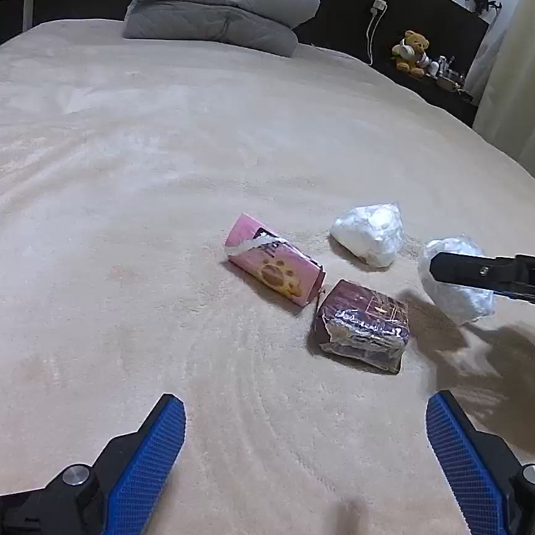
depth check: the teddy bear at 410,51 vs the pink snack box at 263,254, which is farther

The teddy bear

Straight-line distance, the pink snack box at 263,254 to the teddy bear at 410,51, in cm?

200 centimeters

